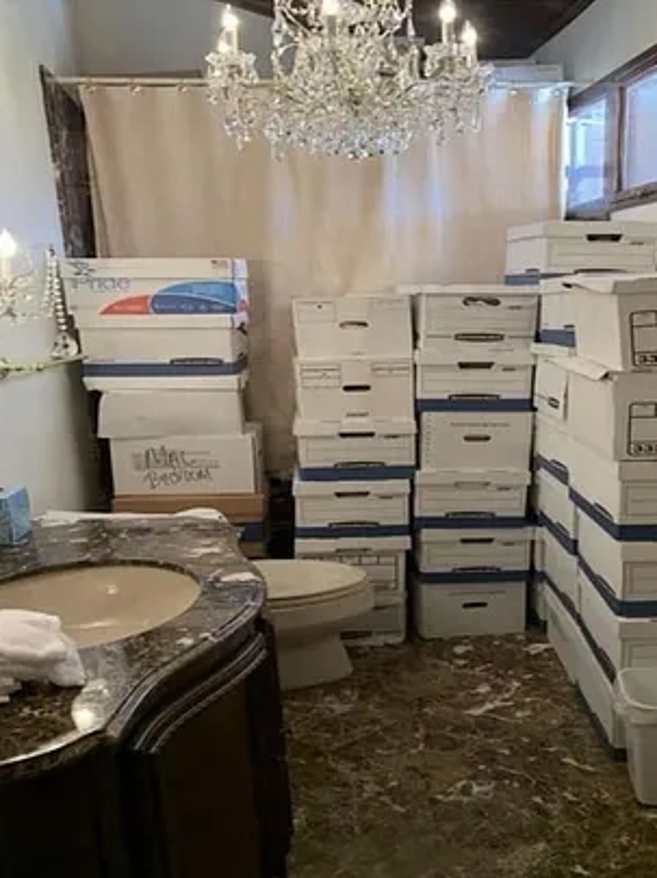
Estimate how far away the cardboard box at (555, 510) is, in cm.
296.2
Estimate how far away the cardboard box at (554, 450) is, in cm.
292.8
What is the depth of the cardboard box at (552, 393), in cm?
292.7
